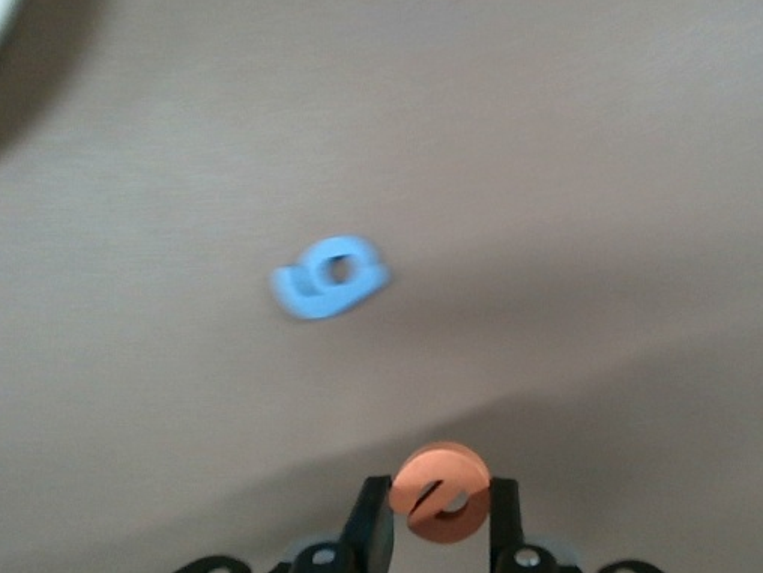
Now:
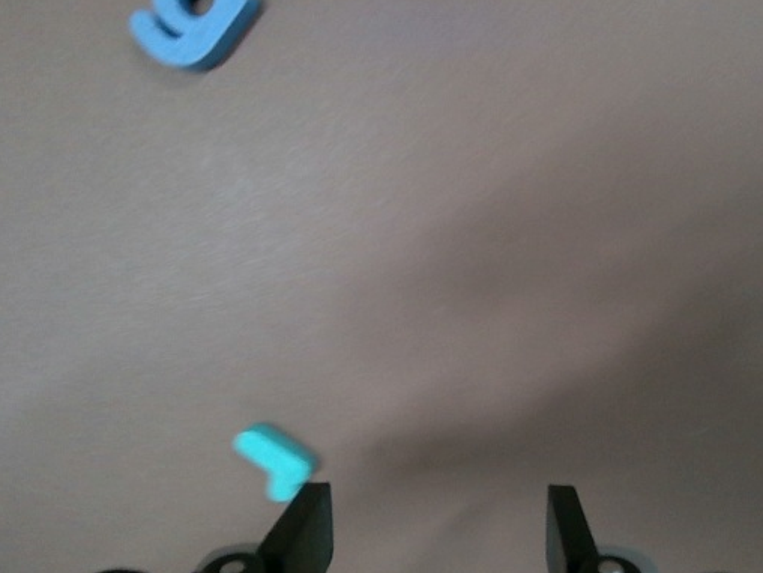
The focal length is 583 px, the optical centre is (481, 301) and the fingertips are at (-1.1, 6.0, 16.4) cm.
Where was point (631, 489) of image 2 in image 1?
out of view
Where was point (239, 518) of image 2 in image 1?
out of view
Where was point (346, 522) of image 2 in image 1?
out of view
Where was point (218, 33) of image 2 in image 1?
[348, 299]
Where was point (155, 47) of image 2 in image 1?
[292, 299]
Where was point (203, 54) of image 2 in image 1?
[331, 312]
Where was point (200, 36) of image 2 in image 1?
[333, 299]
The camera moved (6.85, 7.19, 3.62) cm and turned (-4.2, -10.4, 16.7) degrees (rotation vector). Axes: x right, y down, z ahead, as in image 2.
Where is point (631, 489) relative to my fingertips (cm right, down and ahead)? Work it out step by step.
Match in image 1: out of view, so can't triangulate
Estimated depth ≈ 20.3 cm
Right of the camera = (x − centre x) × depth / focal length = (631 − 481) × 20.3 / 583 = 5.2 cm
Down from the camera = (y − centre y) × depth / focal length = (489 − 301) × 20.3 / 583 = 6.5 cm
Offset = (right, down, depth) − fingertips = (5.2, 6.5, 20.3) − (-1.1, 6.0, 16.4) = (6.3, 0.5, 3.9) cm
Between the fingers? no
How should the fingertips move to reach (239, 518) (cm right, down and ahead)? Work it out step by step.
Match in image 1: out of view, so can't triangulate
Estimated depth ≈ 19.8 cm
Right of the camera = (x − centre x) × depth / focal length = (239 − 481) × 19.8 / 583 = -8.2 cm
Down from the camera = (y − centre y) × depth / focal length = (518 − 301) × 19.8 / 583 = 7.4 cm
Offset = (right, down, depth) − fingertips = (-8.2, 7.4, 19.8) − (-1.1, 6.0, 16.4) = (-7.1, 1.4, 3.4) cm
Between the fingers? no
